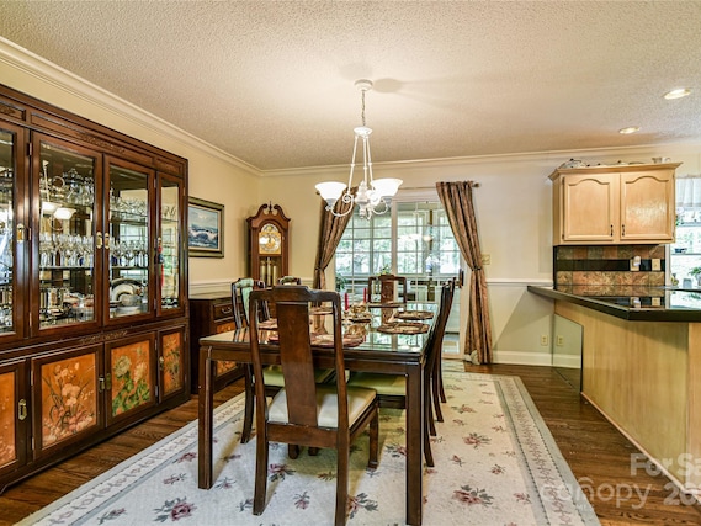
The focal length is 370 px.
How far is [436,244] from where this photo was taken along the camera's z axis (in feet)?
15.2

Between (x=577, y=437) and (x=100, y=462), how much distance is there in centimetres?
301

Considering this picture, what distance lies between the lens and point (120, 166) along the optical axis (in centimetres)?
269

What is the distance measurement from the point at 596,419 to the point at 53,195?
4007 millimetres

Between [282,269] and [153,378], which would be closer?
[153,378]

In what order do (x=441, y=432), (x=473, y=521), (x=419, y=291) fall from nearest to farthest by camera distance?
1. (x=473, y=521)
2. (x=441, y=432)
3. (x=419, y=291)

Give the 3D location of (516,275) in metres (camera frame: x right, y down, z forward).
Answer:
(1.99, 0.15, 4.35)

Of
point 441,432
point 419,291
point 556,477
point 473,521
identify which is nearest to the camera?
point 473,521

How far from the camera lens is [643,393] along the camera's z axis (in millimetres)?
2253

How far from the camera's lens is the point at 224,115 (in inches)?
127

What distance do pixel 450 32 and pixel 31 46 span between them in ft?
7.93

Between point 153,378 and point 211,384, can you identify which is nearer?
point 211,384

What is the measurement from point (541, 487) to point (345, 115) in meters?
2.96

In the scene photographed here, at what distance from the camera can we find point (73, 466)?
7.30 ft

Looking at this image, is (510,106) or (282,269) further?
(282,269)

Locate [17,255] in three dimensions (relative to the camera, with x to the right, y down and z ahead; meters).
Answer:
(-1.79, -0.04, 2.07)

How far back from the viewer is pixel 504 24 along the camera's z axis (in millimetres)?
1915

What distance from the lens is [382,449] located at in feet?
7.61

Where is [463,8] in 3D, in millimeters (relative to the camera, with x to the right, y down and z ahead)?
(561, -1256, 1803)

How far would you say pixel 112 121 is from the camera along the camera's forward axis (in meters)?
2.96

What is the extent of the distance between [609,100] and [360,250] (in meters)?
3.04

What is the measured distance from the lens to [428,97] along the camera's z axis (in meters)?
2.83

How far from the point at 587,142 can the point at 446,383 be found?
2920 mm
